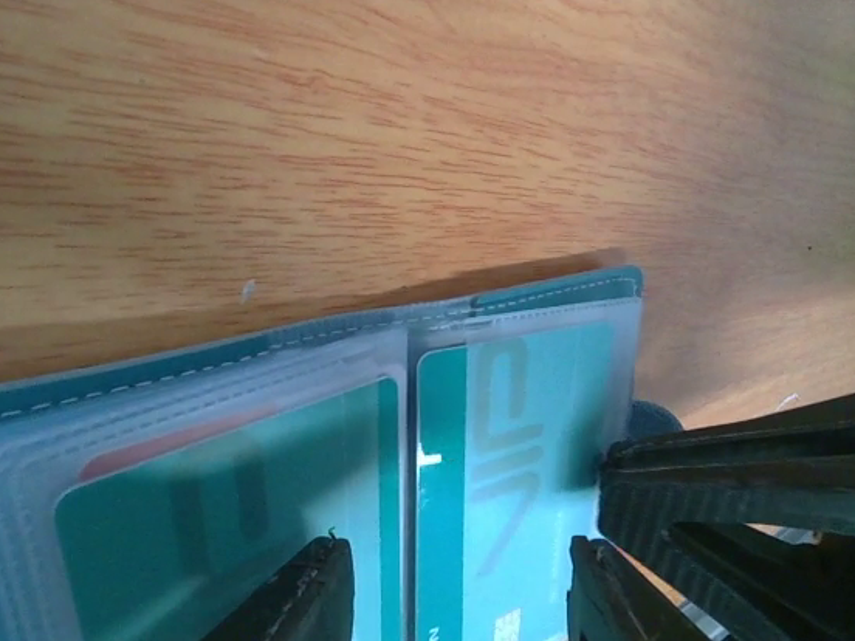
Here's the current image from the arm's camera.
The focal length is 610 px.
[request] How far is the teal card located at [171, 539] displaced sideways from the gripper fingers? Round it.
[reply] Left 4 centimetres.
